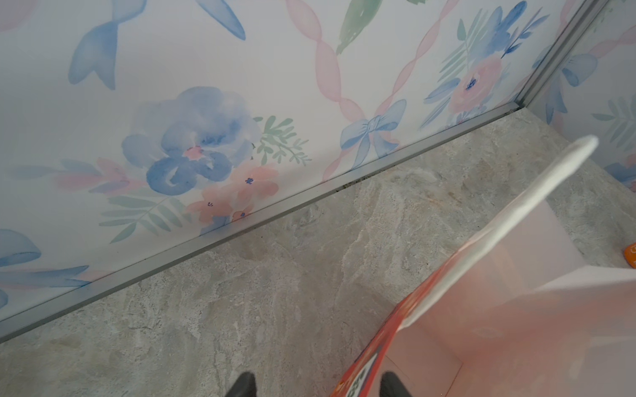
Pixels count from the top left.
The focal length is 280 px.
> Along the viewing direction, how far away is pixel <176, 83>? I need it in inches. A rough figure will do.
In camera coordinates, pixel <176, 83> has a depth of 12 inches.
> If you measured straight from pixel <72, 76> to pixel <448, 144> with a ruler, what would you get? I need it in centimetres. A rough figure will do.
As the crow flies, pixel <72, 76> to pixel <448, 144> is 61 centimetres.
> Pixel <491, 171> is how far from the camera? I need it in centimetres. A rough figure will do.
The range from the camera to pixel <491, 171> is 58 centimetres.
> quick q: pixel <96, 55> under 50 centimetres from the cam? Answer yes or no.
yes
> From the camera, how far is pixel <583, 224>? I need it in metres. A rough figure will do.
Pixel <583, 224> appears at a camera distance of 0.53 metres.
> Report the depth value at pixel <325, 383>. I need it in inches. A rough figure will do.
Relative to the camera, pixel <325, 383> sits at a depth of 13 inches.
